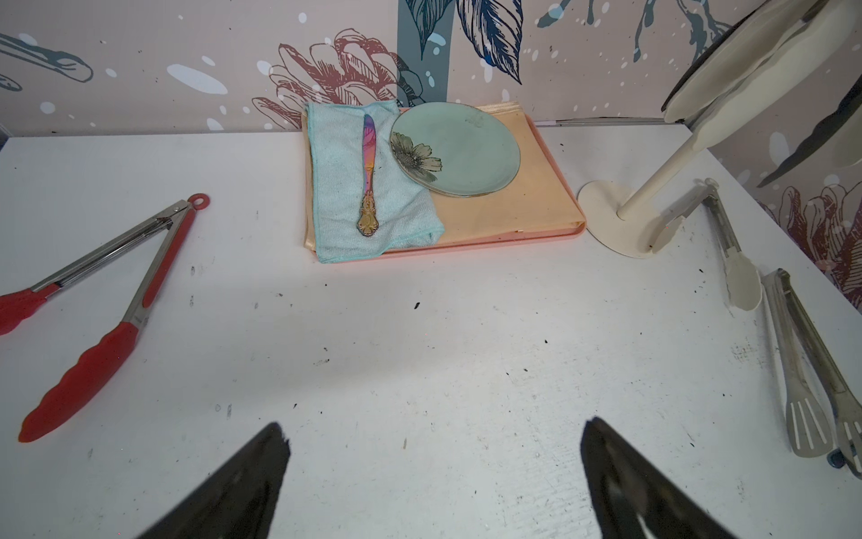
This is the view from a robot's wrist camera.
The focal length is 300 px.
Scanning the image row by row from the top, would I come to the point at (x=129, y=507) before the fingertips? No.
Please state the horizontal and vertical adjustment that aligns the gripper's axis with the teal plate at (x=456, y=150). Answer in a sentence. In its own frame, the gripper should go toward the teal plate at (x=456, y=150) by 4.3 cm right and 2.2 cm up.
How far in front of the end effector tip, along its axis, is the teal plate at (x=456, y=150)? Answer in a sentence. Along the tool axis, the teal plate at (x=456, y=150) sits beyond the tool tip by 43.1 cm.
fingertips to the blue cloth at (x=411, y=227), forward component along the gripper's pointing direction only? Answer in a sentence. In the gripper's forward direction, the gap from the tips to the blue cloth at (x=411, y=227) measures 26.8 cm.
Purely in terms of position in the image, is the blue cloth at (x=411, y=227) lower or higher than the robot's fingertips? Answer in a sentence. In the image, the blue cloth at (x=411, y=227) appears higher than the robot's fingertips.
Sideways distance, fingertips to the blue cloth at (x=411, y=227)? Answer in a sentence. Laterally, the blue cloth at (x=411, y=227) lies away from the gripper tips by 2.0 cm left.
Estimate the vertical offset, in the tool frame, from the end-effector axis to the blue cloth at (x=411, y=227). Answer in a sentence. In the gripper frame, the vertical correction needed to align with the blue cloth at (x=411, y=227) is 3.6 cm down.
